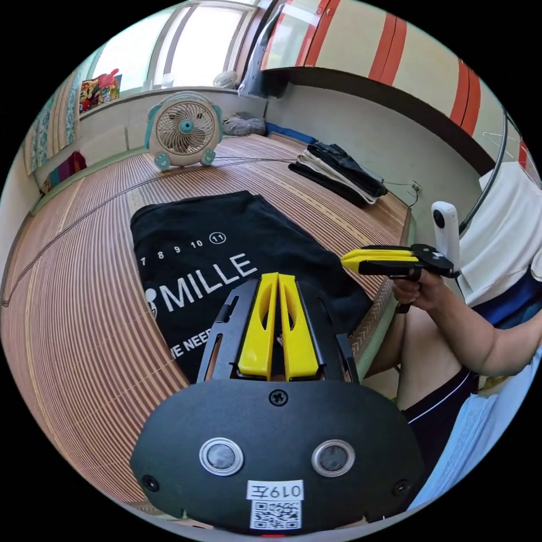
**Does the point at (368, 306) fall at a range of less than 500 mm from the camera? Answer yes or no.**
yes

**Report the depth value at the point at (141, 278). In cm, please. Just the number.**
22

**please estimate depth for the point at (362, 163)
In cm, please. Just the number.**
125

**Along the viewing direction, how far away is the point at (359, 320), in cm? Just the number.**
28

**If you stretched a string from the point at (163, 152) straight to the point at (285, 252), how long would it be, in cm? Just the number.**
71

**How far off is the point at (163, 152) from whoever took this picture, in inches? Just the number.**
18

